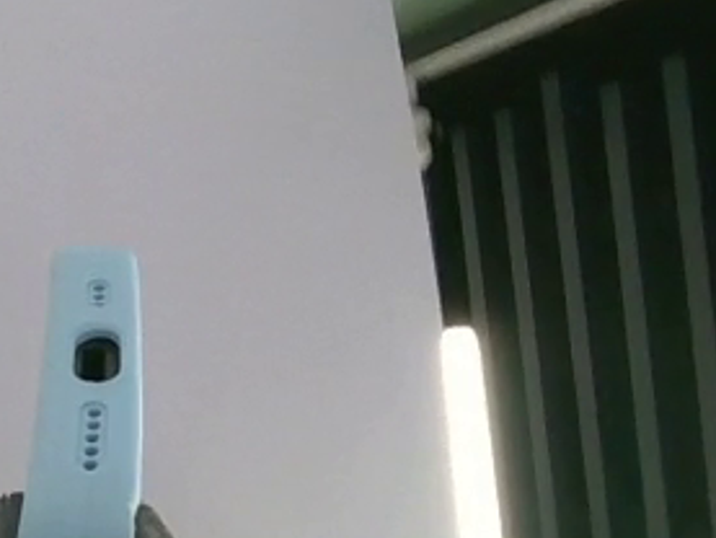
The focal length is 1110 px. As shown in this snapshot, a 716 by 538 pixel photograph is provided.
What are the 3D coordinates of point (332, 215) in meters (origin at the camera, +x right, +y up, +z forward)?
(-0.025, 0.041, 0.917)

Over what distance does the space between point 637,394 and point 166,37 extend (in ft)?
5.760

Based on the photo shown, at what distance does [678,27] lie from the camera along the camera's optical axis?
7.338ft

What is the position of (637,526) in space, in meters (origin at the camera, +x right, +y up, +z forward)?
(0.562, -0.541, 2.465)

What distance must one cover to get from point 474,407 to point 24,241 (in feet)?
7.008

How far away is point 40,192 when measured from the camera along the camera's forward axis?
0.792m

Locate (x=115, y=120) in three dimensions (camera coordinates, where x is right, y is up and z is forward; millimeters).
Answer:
(-183, 112, 828)

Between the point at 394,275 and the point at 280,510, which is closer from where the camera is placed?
the point at 280,510

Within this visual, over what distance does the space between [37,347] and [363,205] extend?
0.974 ft

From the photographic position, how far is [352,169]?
0.931 metres

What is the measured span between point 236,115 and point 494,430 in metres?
2.019

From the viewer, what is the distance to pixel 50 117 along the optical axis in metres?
0.802

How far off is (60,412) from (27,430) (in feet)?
2.228

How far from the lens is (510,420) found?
273.7 cm

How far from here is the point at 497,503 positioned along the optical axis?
279.0cm

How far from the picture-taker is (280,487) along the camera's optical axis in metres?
0.867

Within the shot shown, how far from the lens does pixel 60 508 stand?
11.5cm

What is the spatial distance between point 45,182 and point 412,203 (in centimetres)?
31.2

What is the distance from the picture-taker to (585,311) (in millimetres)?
2487
